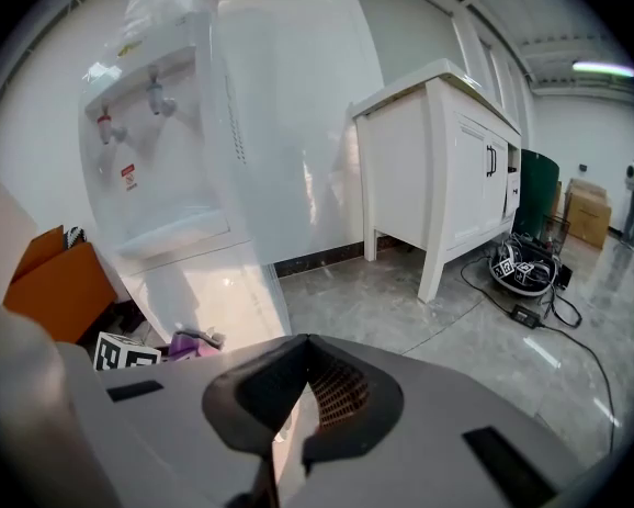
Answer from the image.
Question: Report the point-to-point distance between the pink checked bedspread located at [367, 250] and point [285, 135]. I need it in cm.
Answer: The camera can't see the pink checked bedspread from here.

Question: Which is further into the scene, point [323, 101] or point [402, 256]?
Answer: From the camera's viewpoint, the farther of point [323, 101] and point [402, 256] is point [402, 256].

